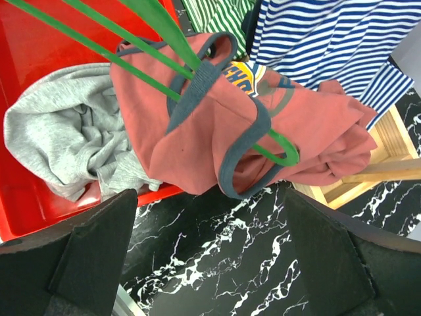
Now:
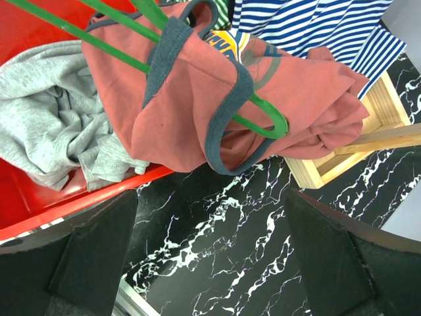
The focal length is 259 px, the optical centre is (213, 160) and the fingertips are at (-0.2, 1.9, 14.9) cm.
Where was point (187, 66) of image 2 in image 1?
[213, 103]
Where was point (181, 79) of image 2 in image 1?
[206, 113]
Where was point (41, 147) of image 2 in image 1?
[63, 160]
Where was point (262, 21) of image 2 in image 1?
[278, 55]
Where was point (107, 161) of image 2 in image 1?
[124, 177]
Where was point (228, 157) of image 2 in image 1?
[238, 180]
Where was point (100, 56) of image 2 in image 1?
[126, 80]
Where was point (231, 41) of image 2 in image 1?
[249, 72]
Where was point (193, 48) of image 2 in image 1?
[221, 88]
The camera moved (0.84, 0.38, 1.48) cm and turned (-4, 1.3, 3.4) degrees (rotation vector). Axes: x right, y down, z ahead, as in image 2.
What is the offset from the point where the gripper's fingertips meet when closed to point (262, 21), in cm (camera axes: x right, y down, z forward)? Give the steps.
In image 1: (278, 55)
Lens distortion: small
With the camera's turn undone = (278, 55) rotated by (4, -1.3, -3.4) degrees = (267, 30)
Shift in y = 30 - 21 = 9 px, too small to triangulate
Depth ≈ 28.2 cm
Right of the camera ≈ 5.5 cm
Down from the camera ≈ -15.4 cm
From the fingertips = (right, down, depth) - fingertips = (5.5, -15.4, 28.2) - (-0.2, 1.9, 14.9) = (5.7, -17.3, 13.3) cm
Between the fingers? no
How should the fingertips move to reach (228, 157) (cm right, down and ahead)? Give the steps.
In image 1: (238, 180)
Lens distortion: small
With the camera's turn undone = (238, 180) rotated by (4, -1.3, -3.4) degrees = (233, 161)
Shift in x = 233 - 228 = 5 px, too small to triangulate
Depth ≈ 35.3 cm
Right of the camera = (x - centre x) × depth / focal length = (228 - 213) × 35.3 / 259 = 2.0 cm
Down from the camera = (y - centre y) × depth / focal length = (157 - 160) × 35.3 / 259 = -0.4 cm
From the fingertips = (right, down, depth) - fingertips = (2.0, -0.4, 35.3) - (-0.2, 1.9, 14.9) = (2.2, -2.3, 20.4) cm
Between the fingers? no
